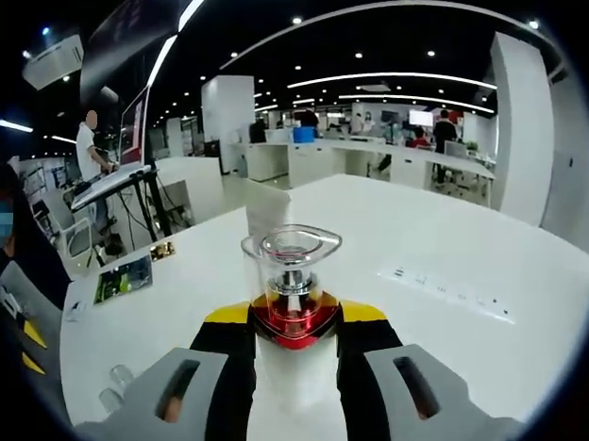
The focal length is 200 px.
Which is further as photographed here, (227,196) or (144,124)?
(227,196)

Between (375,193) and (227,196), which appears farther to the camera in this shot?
(227,196)

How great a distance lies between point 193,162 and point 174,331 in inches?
77.89

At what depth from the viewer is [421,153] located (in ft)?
6.995

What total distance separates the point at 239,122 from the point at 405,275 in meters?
4.760

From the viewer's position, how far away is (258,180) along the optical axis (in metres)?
3.704

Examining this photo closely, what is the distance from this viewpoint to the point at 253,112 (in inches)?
168.15

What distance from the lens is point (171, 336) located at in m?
0.199

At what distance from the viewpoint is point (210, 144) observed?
409.9cm

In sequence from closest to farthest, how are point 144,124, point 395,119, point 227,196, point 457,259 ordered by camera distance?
point 457,259 → point 144,124 → point 227,196 → point 395,119

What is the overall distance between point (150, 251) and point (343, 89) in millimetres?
6120

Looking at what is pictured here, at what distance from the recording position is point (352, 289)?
281 mm

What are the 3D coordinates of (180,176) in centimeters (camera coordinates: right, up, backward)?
(-109.4, 41.7, -166.4)

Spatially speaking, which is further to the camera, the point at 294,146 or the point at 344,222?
the point at 294,146

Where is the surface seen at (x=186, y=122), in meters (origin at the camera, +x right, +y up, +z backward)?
(-2.990, 2.682, -4.442)

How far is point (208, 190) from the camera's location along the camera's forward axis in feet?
6.192

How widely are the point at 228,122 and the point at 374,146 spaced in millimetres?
3248

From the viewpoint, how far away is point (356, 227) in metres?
0.456

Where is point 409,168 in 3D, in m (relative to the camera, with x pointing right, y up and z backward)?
(1.187, 0.538, -1.772)

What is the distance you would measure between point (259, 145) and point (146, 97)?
3.229 meters

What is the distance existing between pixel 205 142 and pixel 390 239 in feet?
15.737

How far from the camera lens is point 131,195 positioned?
1.269 m

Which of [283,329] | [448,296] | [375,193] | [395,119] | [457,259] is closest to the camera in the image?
[283,329]
